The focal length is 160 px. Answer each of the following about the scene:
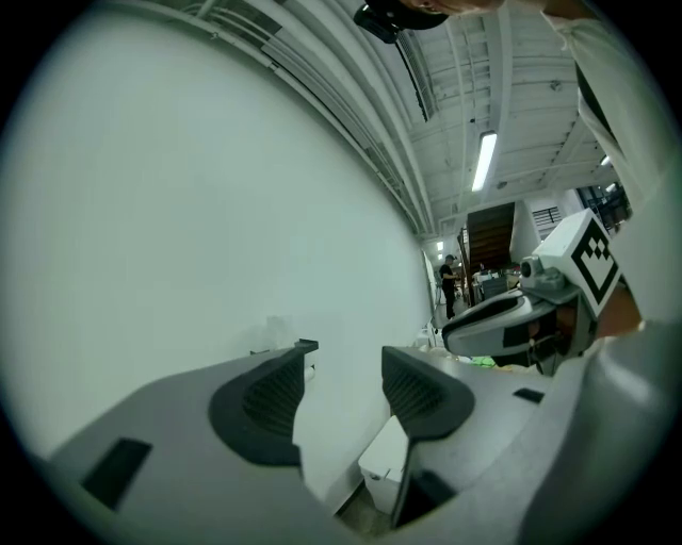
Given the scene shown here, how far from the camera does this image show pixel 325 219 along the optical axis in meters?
0.74

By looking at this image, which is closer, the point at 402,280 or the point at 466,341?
the point at 466,341

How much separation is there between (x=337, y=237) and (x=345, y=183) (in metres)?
0.50

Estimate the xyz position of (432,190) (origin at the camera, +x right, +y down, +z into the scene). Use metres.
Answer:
(1.536, -1.400, 2.382)

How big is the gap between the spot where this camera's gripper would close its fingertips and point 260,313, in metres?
0.37

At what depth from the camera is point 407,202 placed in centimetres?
229.6

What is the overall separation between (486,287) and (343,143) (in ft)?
11.93

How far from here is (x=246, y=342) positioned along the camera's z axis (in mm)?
343

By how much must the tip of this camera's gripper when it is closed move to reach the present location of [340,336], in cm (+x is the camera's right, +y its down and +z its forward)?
(-1.7, 22.6, 54.3)

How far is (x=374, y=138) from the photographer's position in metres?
1.19

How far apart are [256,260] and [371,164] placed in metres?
1.44

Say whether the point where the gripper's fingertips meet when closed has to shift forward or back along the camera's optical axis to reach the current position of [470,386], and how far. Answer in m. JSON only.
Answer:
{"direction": "back", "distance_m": 0.063}

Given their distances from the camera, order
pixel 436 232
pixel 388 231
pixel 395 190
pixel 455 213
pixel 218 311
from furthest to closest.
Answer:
1. pixel 436 232
2. pixel 455 213
3. pixel 395 190
4. pixel 388 231
5. pixel 218 311

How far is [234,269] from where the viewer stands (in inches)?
14.05

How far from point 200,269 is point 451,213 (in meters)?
4.23

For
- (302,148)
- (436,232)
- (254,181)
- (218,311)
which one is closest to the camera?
(218,311)

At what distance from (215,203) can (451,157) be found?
8.650 feet

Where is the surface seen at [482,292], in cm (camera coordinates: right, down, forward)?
(288.7, 43.5, 270.2)

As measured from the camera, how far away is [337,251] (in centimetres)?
76.8

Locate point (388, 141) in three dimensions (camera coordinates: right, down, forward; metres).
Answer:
(0.390, -1.114, 1.122)

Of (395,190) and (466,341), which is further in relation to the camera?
(395,190)

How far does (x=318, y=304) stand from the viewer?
0.58m

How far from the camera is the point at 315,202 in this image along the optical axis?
69.9 cm

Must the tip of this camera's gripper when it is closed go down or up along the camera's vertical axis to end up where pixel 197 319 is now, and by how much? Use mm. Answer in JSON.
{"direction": "down", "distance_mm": 49}

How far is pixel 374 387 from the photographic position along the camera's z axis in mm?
807

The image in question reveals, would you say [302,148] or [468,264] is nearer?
[302,148]

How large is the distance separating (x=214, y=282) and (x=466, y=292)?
6.08m
